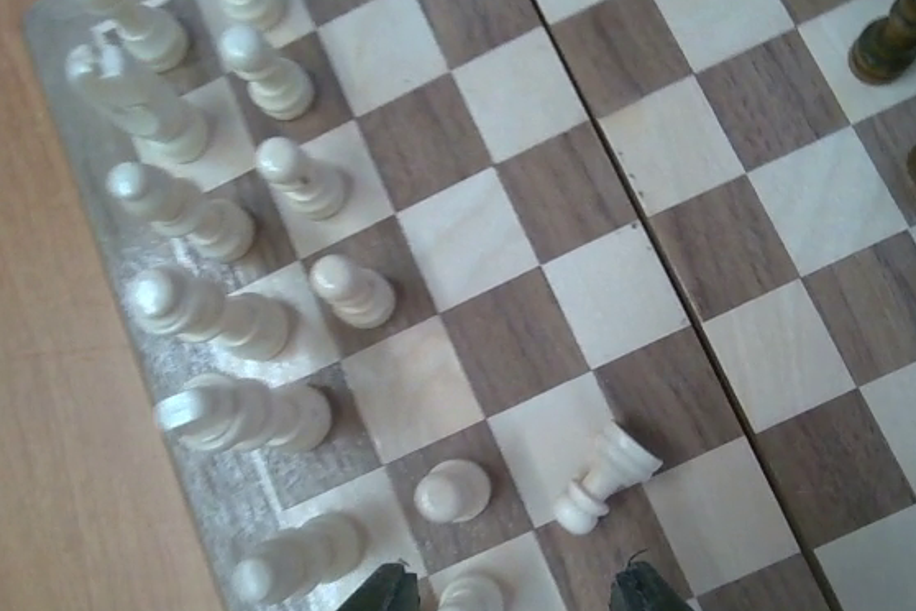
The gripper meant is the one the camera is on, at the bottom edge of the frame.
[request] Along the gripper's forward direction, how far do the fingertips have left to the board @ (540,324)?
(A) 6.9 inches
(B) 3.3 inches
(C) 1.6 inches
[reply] (B)
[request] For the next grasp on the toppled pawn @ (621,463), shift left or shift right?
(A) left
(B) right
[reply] (B)
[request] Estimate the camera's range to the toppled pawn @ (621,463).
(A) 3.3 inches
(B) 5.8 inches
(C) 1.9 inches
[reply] (B)
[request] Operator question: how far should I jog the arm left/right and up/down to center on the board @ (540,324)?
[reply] right 0.3 inches; up 0.4 inches
